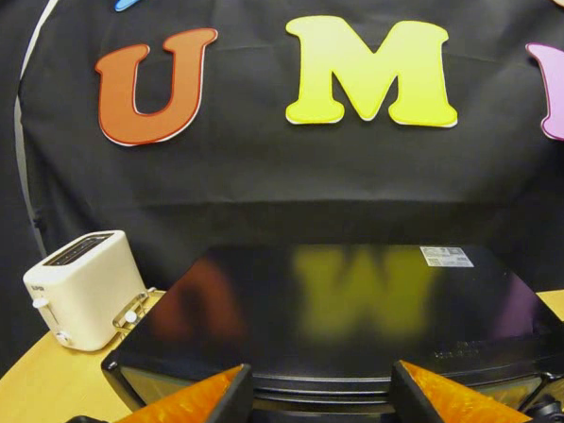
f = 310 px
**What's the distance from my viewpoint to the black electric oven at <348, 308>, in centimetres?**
18 centimetres

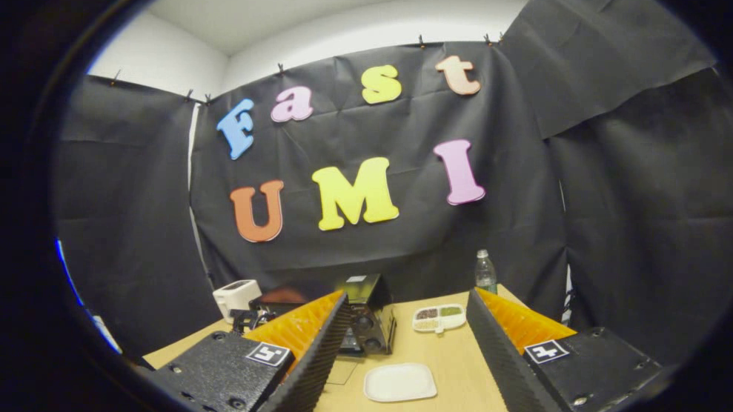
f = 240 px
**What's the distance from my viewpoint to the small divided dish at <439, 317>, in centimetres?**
64 centimetres

